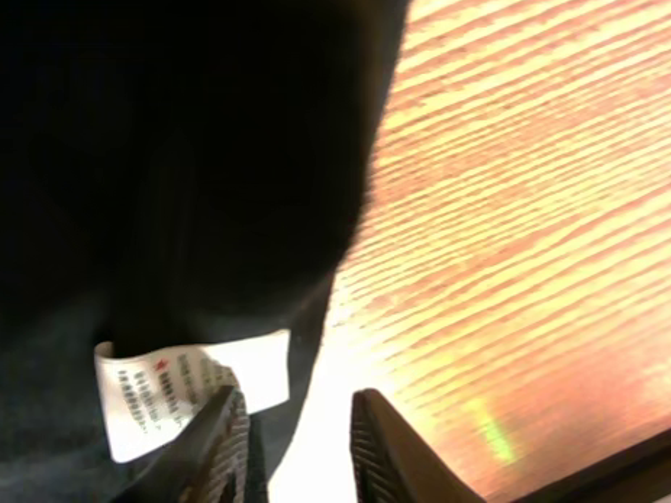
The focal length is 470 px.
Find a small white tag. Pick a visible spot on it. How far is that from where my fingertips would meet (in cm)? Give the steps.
Where the fingertips would meet: pixel (296, 413), depth ~ 9.5 cm
Small white tag: pixel (158, 386), depth ~ 11.7 cm
Ahead = object depth - fingertip depth = 11.7 - 9.5 = 2.2 cm
Right of the fingertips ~ -3.4 cm
Down from the fingertips ~ 0.2 cm
Straight-line distance = sqrt(ahead**2 + right**2 + down**2) = sqrt(2.2**2 + (-3.4)**2 + 0.2**2) = 4.1 cm
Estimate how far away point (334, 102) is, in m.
0.10
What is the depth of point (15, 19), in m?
0.07
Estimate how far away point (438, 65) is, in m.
0.10
